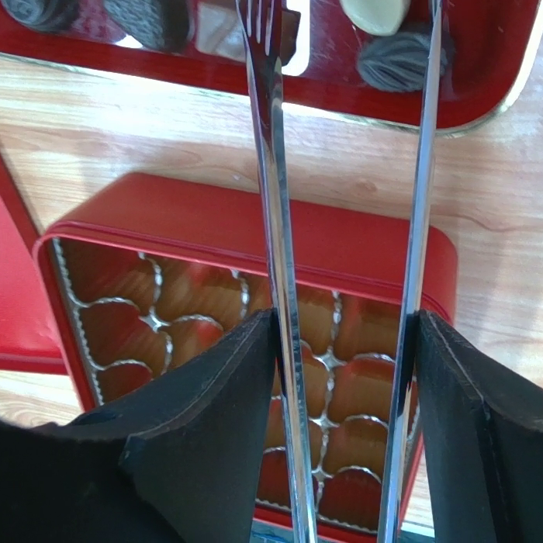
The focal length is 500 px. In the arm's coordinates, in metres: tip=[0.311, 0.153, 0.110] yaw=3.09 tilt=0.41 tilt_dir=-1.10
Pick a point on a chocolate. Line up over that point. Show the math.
Chocolate: pixel (48, 18)
Where the gripper would land: (387, 196)
Gap right in the picture ≈ -0.139 m
Gap up in the picture ≈ 0.076 m
Picture right, in the arm's axes = (cos(yaw), sin(yaw)) = (cos(3.09), sin(3.09)) = (-0.999, 0.052)
Picture up, in the arm's axes = (-sin(yaw), cos(yaw)) = (-0.052, -0.999)
Move = gap right × picture right + gap up × picture up = -0.139 × (-0.999, 0.052) + 0.076 × (-0.052, -0.999) = (0.135, -0.083) m
Target = tip + move = (0.311, 0.153) + (0.135, -0.083) = (0.446, 0.070) m
Distance to move = √(0.135² + (-0.083)²) = 0.158 m
Lined up before moving (within 0.02 m)? 0.158 ≥ 0.02, so no
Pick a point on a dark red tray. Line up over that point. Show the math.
Dark red tray: pixel (496, 12)
Where the gripper would land: (387, 196)
Gap right in the picture ≈ 0.038 m
Gap up in the picture ≈ 0.077 m
Picture right, in the arm's axes = (cos(yaw), sin(yaw)) = (cos(3.09), sin(3.09)) = (-0.999, 0.052)
Picture up, in the arm's axes = (-sin(yaw), cos(yaw)) = (-0.052, -0.999)
Move = gap right × picture right + gap up × picture up = 0.038 × (-0.999, 0.052) + 0.077 × (-0.052, -0.999) = (-0.042, -0.075) m
Target = tip + move = (0.311, 0.153) + (-0.042, -0.075) = (0.269, 0.078) m
Distance to move = √((-0.042)² + (-0.075)²) = 0.086 m
Lined up before moving (within 0.02 m)? 0.086 ≥ 0.02, so no
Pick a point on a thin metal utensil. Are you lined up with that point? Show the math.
Thin metal utensil: pixel (406, 326)
Where the gripper would land: (387, 196)
Gap right in the picture ≈ 0.020 m
Gap up in the picture ≈ 0.005 m (measured parallel to the ground, though from here the point appears below the landing spot)
Picture right, in the arm's axes = (cos(yaw), sin(yaw)) = (cos(3.09), sin(3.09)) = (-0.999, 0.052)
Picture up, in the arm's axes = (-sin(yaw), cos(yaw)) = (-0.052, -0.999)
Move = gap right × picture right + gap up × picture up = 0.020 × (-0.999, 0.052) + 0.005 × (-0.052, -0.999) = (-0.020, -0.004) m
Target = tip + move = (0.311, 0.153) + (-0.020, -0.004) = (0.291, 0.149) m
Distance to move = √((-0.020)² + (-0.004)²) = 0.02040 m
Lined up (within 0.02 m)? 0.02040 ≥ 0.02, so no
